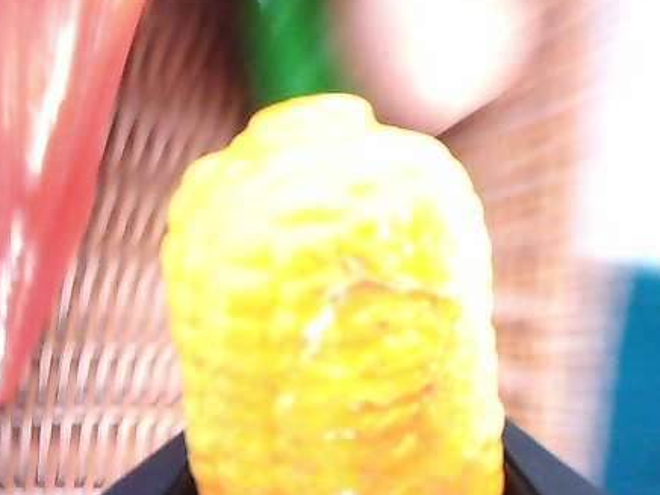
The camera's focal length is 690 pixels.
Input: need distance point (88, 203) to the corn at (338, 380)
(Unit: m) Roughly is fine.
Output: around 0.12 m
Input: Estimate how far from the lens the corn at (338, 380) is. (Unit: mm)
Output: around 78 mm
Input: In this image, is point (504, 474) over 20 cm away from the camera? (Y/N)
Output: N
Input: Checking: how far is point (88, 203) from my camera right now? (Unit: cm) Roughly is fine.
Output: around 18 cm
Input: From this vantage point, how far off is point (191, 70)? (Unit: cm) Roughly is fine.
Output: around 21 cm
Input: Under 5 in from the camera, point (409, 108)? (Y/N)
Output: N
